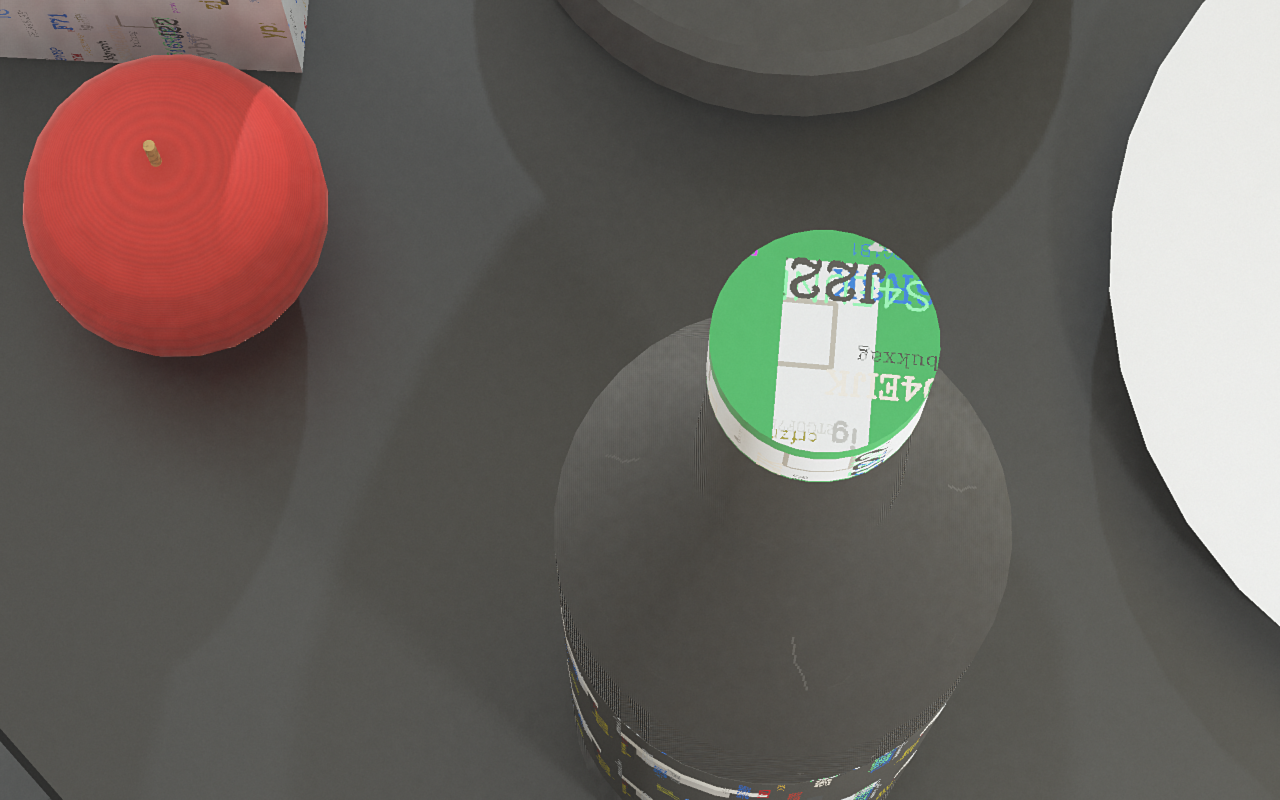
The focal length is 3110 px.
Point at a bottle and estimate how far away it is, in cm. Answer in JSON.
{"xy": [779, 539], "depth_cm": 45.1}
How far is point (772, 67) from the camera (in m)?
0.698
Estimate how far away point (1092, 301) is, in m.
0.718
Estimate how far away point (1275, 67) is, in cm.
71.8
